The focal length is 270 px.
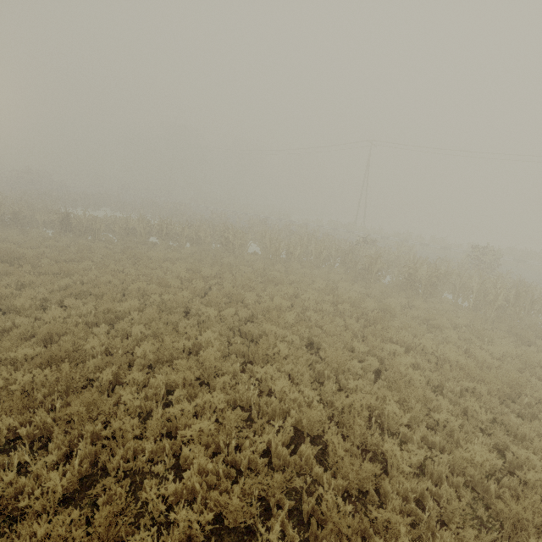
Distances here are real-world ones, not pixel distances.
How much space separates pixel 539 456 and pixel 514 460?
413 millimetres

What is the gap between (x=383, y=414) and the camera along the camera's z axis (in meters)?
5.78

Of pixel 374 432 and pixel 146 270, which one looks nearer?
pixel 374 432

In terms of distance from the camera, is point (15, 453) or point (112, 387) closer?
point (15, 453)

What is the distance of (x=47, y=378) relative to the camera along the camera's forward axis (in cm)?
525

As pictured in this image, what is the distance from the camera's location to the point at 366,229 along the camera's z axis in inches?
1340

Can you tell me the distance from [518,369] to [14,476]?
11.8 meters

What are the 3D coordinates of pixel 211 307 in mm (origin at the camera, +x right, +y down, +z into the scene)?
(-2107, 1300, 9562)

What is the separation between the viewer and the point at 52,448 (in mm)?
4242

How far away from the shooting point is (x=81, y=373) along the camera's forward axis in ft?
17.5

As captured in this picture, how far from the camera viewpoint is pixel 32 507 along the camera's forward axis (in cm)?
339

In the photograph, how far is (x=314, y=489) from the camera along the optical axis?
4.29 meters

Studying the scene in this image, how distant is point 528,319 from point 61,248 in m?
22.1

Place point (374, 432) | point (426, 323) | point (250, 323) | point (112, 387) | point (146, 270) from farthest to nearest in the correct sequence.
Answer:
1. point (146, 270)
2. point (426, 323)
3. point (250, 323)
4. point (112, 387)
5. point (374, 432)

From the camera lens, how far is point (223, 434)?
15.4 ft

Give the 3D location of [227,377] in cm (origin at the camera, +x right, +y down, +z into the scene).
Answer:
(-103, 252, 643)

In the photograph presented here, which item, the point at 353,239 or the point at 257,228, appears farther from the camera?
the point at 353,239

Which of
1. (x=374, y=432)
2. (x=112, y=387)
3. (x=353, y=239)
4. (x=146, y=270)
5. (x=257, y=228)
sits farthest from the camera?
(x=353, y=239)

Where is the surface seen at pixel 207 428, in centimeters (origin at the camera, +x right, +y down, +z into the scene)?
(-107, 267, 458)

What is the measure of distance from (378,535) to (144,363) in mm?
5478

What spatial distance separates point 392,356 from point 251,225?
19.0m
